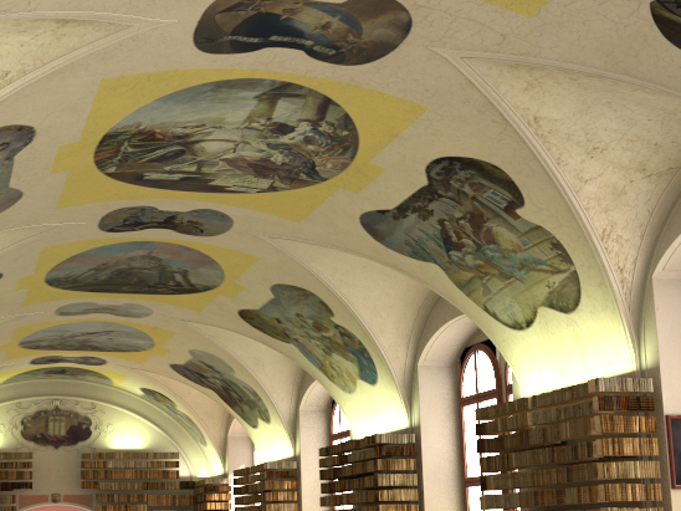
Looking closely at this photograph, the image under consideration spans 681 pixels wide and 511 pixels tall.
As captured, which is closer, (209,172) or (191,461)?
(209,172)

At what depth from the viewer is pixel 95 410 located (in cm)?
3784

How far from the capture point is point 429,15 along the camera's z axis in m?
12.5

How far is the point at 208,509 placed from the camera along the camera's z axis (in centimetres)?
3616

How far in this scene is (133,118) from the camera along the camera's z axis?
14741mm

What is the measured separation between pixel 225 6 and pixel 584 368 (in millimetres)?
8229

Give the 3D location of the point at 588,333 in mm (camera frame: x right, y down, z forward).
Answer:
(3642, 1173, 16644)

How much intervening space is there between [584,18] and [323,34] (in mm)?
2892

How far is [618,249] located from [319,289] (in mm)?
7729

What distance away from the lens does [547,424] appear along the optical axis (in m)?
16.7

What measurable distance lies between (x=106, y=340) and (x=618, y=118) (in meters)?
20.0

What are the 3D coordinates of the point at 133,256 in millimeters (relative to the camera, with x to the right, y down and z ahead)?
(-4205, 17, 22214)

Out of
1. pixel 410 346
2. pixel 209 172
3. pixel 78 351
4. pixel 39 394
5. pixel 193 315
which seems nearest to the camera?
pixel 209 172

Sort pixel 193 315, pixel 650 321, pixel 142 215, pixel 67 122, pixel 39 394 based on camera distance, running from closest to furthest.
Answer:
1. pixel 67 122
2. pixel 650 321
3. pixel 142 215
4. pixel 193 315
5. pixel 39 394

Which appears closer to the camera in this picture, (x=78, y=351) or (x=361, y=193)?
(x=361, y=193)

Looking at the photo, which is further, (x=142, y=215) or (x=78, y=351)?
(x=78, y=351)

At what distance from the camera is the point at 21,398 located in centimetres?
3703

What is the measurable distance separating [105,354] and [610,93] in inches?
891

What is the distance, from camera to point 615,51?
486 inches

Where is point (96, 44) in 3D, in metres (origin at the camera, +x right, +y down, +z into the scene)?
(-2.66, -2.30, 12.05)

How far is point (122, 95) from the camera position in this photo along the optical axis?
45.3ft

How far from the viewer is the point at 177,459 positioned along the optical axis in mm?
38430

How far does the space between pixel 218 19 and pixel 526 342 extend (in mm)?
8318
